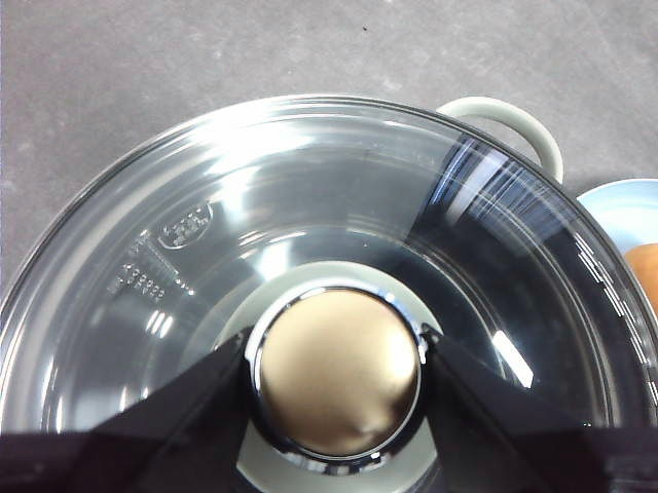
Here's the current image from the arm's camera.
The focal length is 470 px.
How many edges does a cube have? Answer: A cube has twelve edges.
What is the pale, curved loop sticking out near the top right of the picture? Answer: It is a handle of the pot.
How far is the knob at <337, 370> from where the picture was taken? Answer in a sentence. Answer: The camera sees the knob at <337, 370> at a depth of 0.105 metres.
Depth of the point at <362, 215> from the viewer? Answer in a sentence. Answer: Along the camera's viewing axis, the point at <362, 215> is 0.228 metres out.
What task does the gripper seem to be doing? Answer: It seems to be placing a lid on a pot or lifting it off.
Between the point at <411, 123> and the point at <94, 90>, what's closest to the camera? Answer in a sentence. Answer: Out of the point at <411, 123> and the point at <94, 90>, closest to the camera is the point at <411, 123>.
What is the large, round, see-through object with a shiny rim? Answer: It is a clear lid.
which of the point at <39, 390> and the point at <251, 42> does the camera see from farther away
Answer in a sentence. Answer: Of the point at <39, 390> and the point at <251, 42>, the one with the larger depth is the point at <251, 42>.
